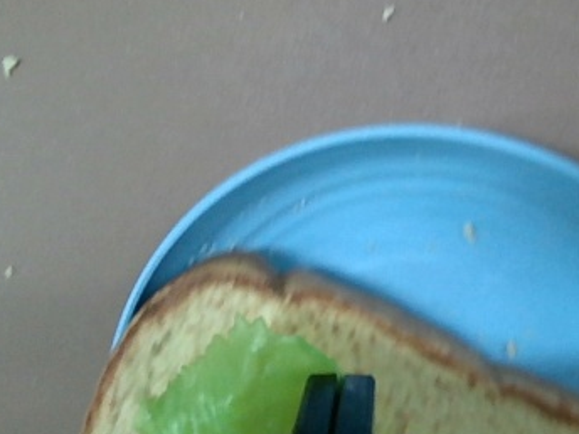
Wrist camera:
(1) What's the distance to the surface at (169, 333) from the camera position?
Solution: The camera is 0.193 m from the surface at (169, 333).
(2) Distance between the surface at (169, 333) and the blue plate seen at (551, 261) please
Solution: About 0.111 m apart.
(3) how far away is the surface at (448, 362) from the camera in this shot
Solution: 0.181 m, roughly.
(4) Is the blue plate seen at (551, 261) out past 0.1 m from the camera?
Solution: yes
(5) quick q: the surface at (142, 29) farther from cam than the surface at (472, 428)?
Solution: yes
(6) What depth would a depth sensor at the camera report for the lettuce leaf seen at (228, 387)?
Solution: 0.185 m, roughly.
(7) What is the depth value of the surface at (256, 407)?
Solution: 0.182 m.
